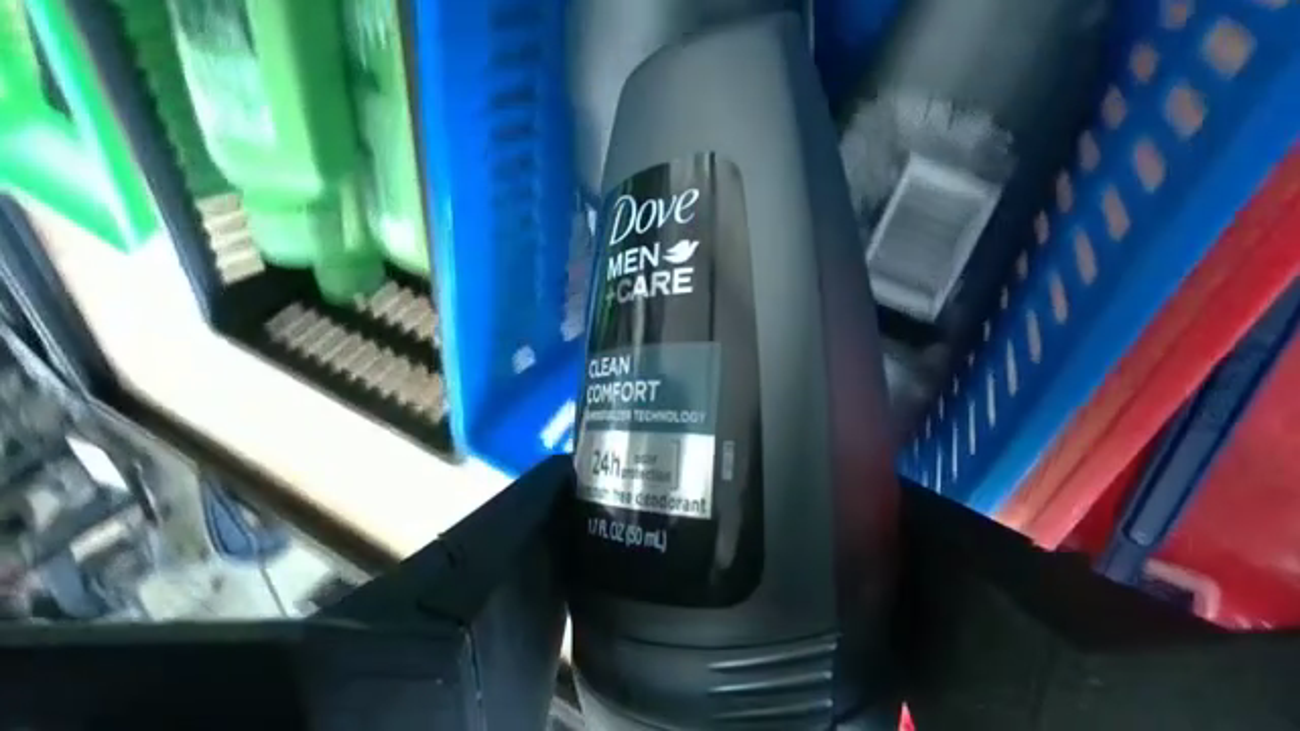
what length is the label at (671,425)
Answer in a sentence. Along its longest axis, the label at (671,425) measures 5.0 centimetres.
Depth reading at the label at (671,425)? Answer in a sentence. Relative to the camera, the label at (671,425) sits at a depth of 7.3 centimetres.
